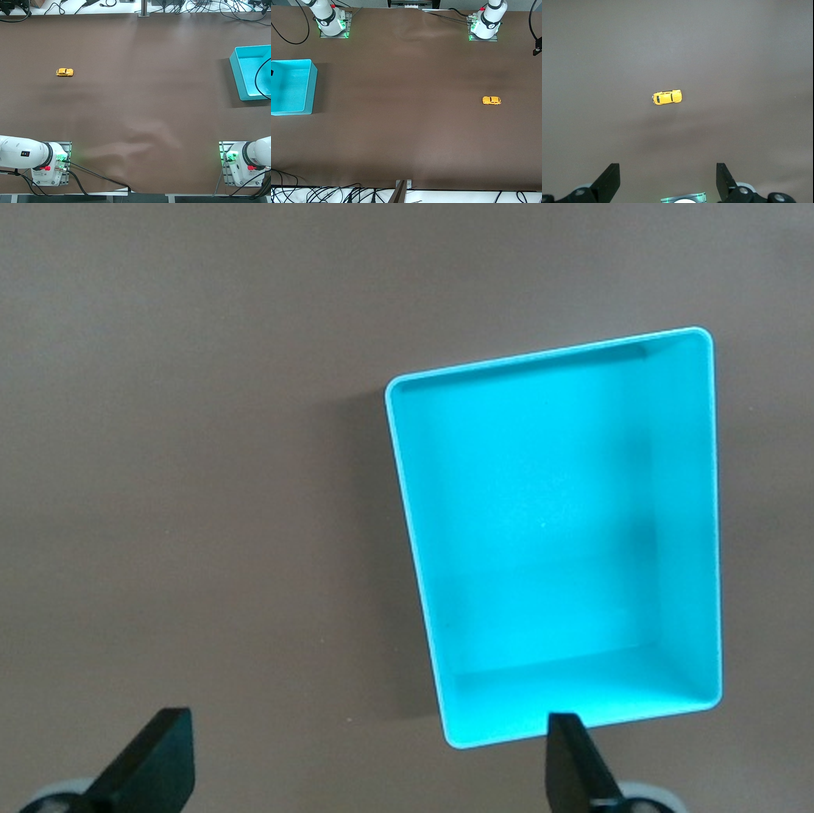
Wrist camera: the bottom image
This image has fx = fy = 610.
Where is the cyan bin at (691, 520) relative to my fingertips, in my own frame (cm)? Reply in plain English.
Seen from the gripper's frame, the fingertips reach the cyan bin at (691, 520) by moving 24.0 cm to the right, 1.0 cm up and 32.9 cm forward.
